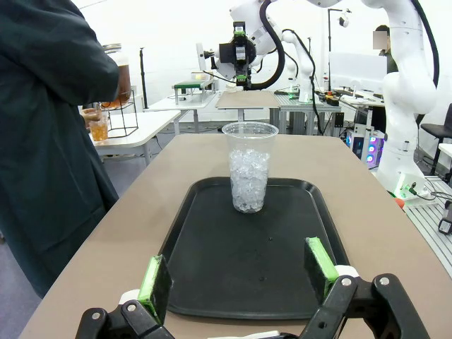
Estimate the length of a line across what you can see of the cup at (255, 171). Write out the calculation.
Actual size ≈ 15.8 cm
Edges: (249, 121), (261, 209)
Apparent size = √((261 − 249)² + (209 − 121)²) = 89 px
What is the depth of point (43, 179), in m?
0.368
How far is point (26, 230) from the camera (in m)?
0.348
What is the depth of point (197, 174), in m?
0.609
